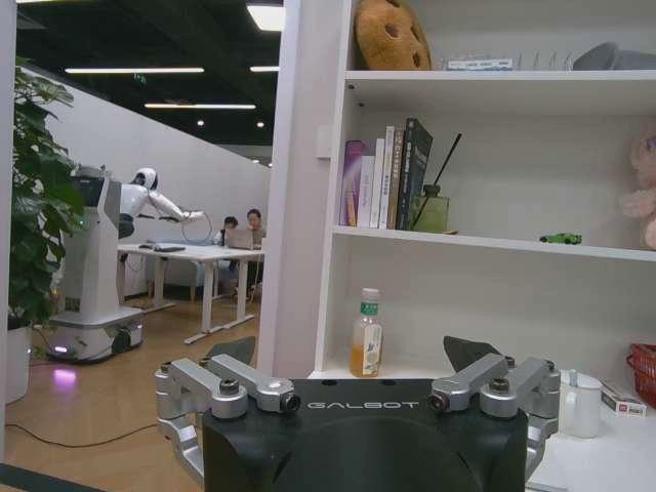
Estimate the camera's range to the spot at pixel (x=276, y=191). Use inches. roughly 46.5 in
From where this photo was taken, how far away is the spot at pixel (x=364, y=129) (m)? roughly 1.114 m
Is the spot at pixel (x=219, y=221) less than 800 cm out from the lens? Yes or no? yes
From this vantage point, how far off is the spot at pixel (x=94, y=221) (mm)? roughly 2670 mm
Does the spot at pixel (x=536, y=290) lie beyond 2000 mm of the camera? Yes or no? no
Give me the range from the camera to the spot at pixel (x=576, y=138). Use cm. roughly 99.8 cm
